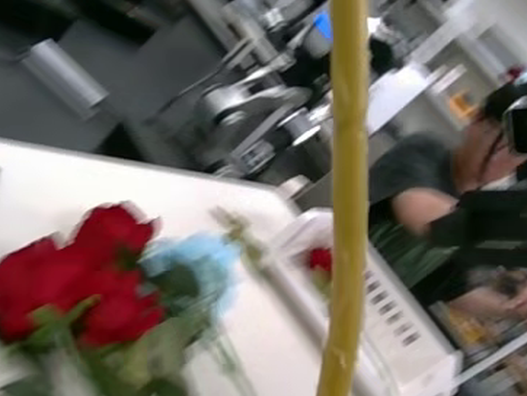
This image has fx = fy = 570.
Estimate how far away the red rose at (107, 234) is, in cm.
54.4
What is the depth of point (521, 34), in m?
5.46
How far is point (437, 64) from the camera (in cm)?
582.3
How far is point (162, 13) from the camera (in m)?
5.31
